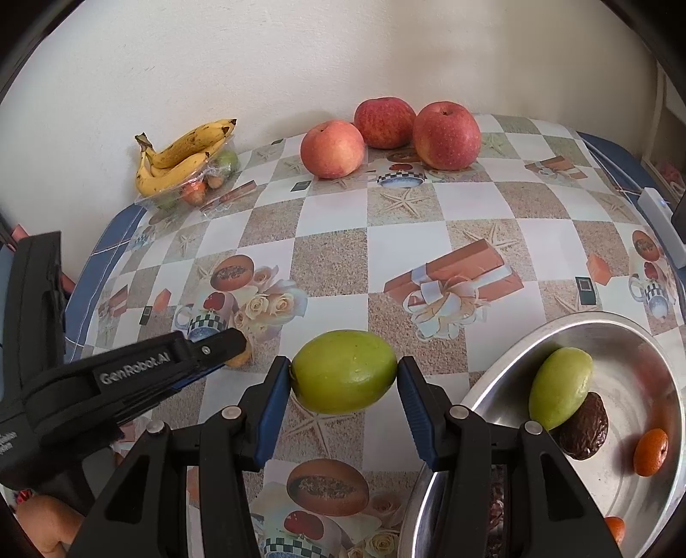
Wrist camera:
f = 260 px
Query: Tell me the distance from the camera to the spot at 374,516. A rough figure will do.
Result: 113 mm
Query: Tell me the distance from the camera to the spot at 151,230. A rough figure will do.
Result: 355 mm
Query: Tell me the distance from the camera to the spot at 344,142. A rough figure will do.
Result: 234 mm
Query: Tell me the distance from the camera to the spot at 501,109. A rough figure will do.
Result: 277 mm
Query: Tell me the distance from the camera to the spot at 304,125. A rough figure will do.
Result: 359 mm
Query: Tell me the distance from the camera to the spot at 380,472. A rough figure will do.
Result: 128 mm
Query: Compute the norm of the vector from the spot at 260,102 to the spot at 151,230. A rough figure will do.
Result: 278 mm
Query: Find the depth of the spot at 260,102. A rough figure will do.
Result: 321 mm
